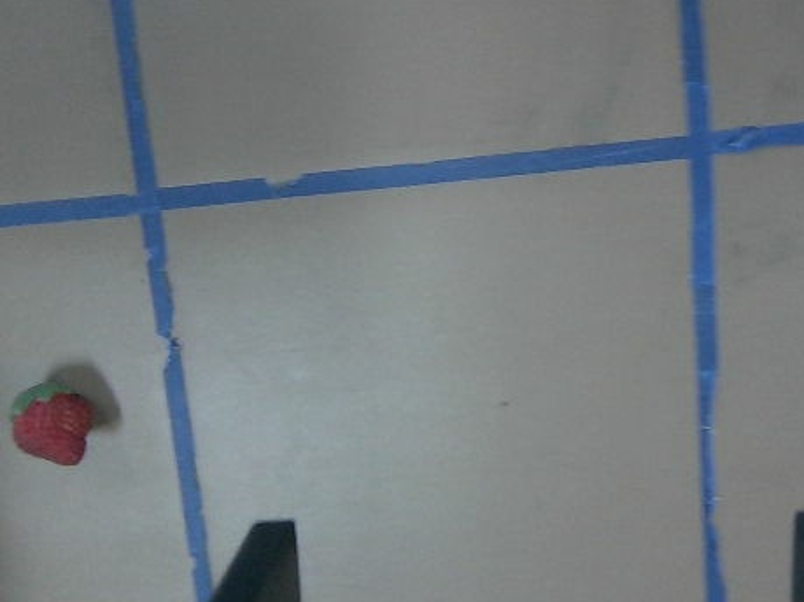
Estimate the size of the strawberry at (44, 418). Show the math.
True size ~ 3.3 cm
Opposite edges: (13, 408), (86, 432)
Apparent size = sqrt((86 - 13)**2 + (432 - 408)**2) = 77 px
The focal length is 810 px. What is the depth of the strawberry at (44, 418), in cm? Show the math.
Distance = focal length * true size / apparent size = 810 * 3.3 / 77 = 34.7 cm
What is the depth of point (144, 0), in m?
0.36
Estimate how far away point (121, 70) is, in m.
0.36
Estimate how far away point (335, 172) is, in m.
0.37
